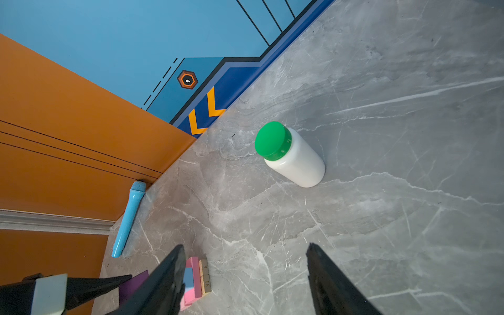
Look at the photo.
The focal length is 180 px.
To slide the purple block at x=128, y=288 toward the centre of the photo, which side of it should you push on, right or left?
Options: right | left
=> left
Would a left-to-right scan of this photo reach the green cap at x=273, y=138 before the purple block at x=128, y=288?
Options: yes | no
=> no
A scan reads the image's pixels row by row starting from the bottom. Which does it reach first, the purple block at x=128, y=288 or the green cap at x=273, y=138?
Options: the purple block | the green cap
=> the purple block
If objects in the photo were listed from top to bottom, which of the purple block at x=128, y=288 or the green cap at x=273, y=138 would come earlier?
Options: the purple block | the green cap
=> the green cap
